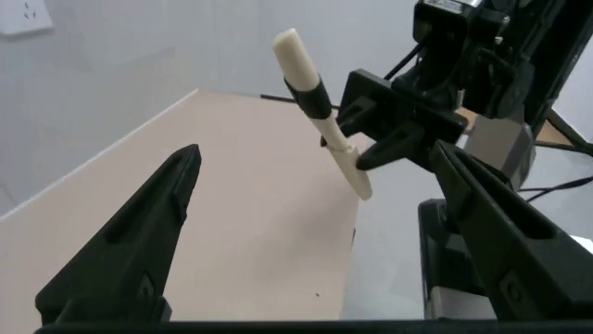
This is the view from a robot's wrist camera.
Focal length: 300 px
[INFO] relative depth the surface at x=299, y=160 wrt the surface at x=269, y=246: 0.248 m
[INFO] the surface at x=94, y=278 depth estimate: 0.069 m
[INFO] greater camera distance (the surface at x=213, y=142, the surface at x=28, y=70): the surface at x=213, y=142
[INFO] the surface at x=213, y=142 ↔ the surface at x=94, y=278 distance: 0.771 m
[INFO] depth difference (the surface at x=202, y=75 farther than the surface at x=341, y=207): 0.512 m
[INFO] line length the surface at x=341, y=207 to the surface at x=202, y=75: 0.805 m
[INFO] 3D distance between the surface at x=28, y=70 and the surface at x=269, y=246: 0.521 m
